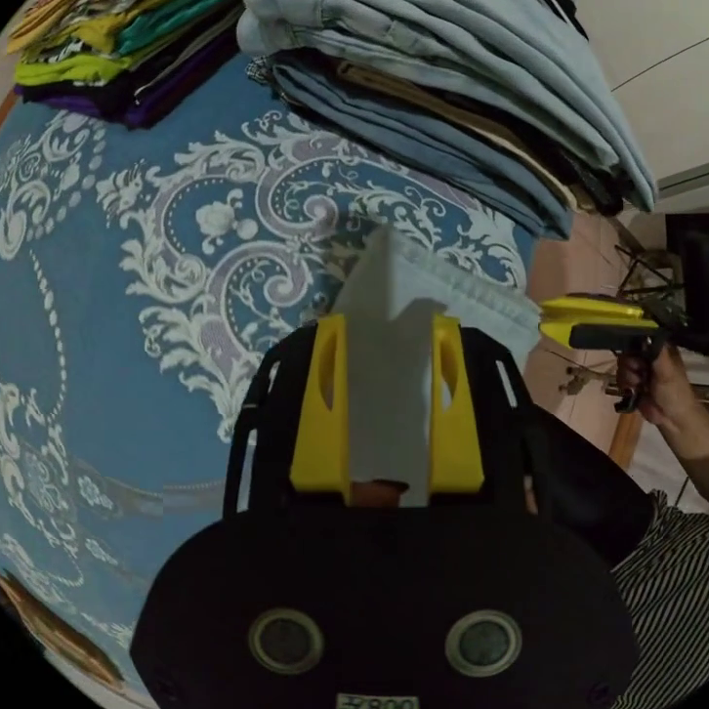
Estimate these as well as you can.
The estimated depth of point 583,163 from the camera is 6.9 inches.
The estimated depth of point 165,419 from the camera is 11.0 inches.
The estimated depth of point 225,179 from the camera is 10.3 inches.
